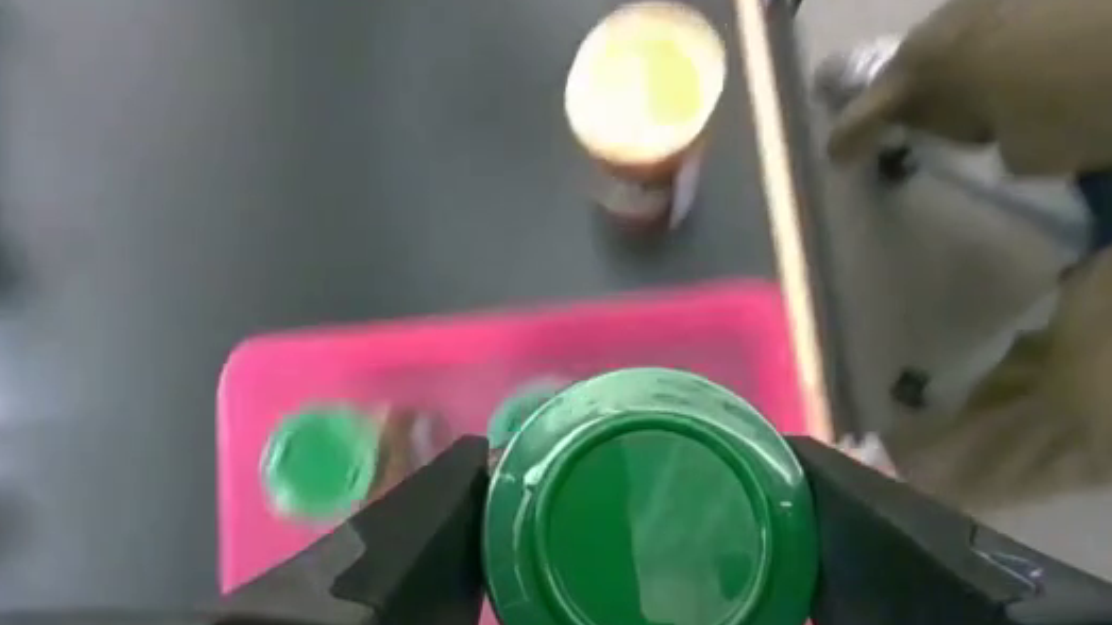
(1) To get the green-lidded jar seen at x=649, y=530 over to the green lid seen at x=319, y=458, would it have to go right or left in the image?
Solution: left
(2) Looking at this image, is the green lid narrow enough for a gripper whose fingers open to 10 cm?
Solution: yep
(3) Is the green-lidded jar a place that the green lid reaches by moving closer to the camera or farther from the camera?
Solution: closer
